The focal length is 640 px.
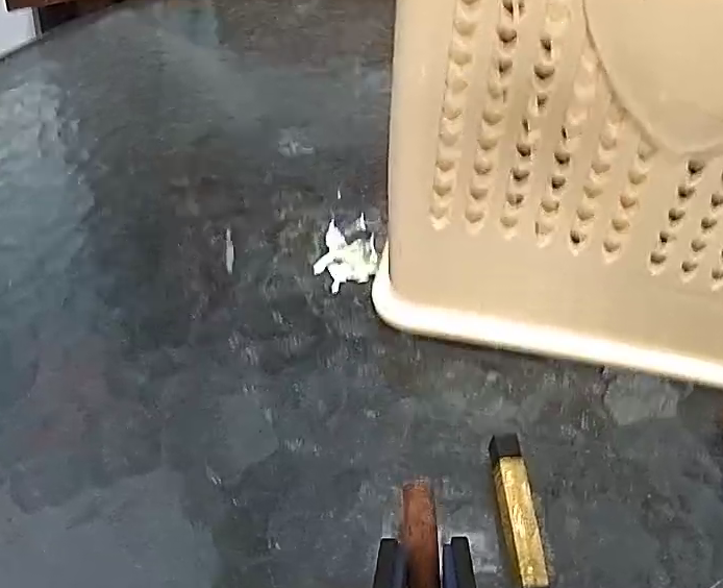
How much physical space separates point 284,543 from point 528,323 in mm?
90

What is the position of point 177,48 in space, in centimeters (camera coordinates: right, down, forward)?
(-11.5, -15.4, 36.5)

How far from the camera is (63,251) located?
213mm

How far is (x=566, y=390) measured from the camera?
0.561 ft

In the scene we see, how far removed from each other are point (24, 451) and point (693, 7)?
0.188m

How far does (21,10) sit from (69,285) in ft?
2.265

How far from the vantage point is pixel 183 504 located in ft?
0.467

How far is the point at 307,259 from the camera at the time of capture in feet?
0.689

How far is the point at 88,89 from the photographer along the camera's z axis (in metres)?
0.323

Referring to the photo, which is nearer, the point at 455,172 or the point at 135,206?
the point at 455,172

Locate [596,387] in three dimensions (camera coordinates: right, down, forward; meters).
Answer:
(0.067, 0.026, 0.172)

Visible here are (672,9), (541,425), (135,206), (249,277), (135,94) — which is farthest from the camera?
(135,94)

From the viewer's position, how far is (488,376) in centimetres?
17.4

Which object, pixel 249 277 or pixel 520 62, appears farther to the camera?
pixel 249 277

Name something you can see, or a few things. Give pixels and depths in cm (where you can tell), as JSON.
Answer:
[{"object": "cream perforated utensil holder", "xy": [658, 108], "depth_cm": 12.3}, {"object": "brown wooden chopstick", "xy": [419, 515], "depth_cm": 13.1}, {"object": "round textured glass table", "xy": [13, 369]}]

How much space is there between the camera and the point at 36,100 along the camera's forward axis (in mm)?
317

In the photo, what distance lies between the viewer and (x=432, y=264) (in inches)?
6.72

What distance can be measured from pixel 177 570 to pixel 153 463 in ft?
0.099
